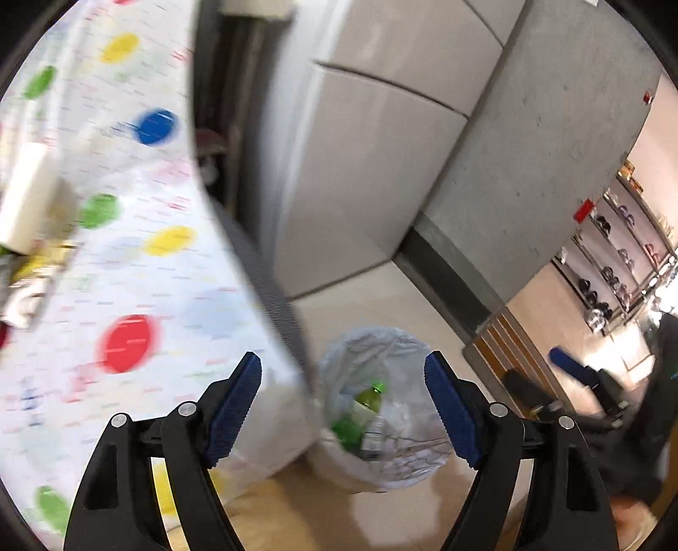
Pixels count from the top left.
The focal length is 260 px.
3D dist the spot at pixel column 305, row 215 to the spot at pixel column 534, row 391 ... 491 mm
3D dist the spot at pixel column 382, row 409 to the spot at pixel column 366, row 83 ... 638 mm
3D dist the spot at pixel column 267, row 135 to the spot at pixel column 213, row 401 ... 533 mm
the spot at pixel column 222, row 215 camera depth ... 236 mm
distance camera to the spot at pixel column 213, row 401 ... 73 mm
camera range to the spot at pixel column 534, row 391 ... 133 mm
